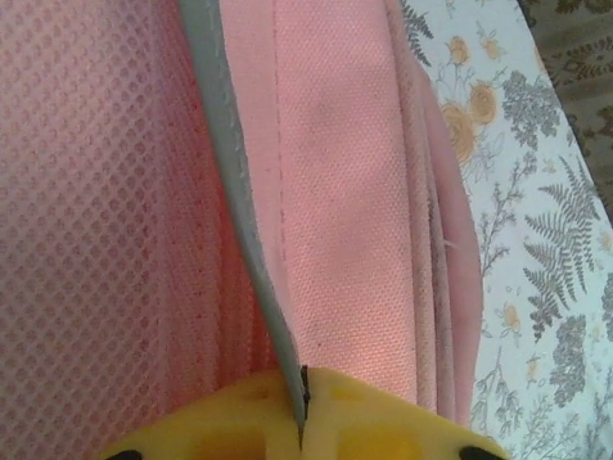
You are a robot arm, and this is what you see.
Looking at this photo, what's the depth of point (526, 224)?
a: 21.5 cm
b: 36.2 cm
b
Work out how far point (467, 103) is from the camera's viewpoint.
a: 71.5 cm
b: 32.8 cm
b
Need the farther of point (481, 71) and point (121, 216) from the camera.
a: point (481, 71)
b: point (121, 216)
a
